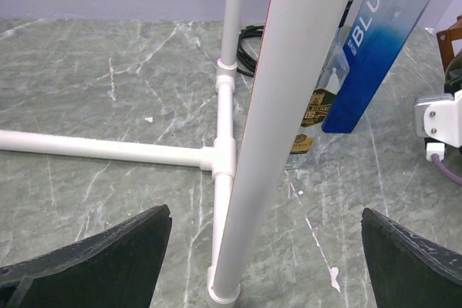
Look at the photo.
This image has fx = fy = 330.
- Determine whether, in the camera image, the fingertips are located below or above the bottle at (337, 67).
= below
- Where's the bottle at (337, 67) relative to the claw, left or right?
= right
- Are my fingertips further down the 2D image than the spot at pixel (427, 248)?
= no
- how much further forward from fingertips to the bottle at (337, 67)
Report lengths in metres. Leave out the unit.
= 0.267
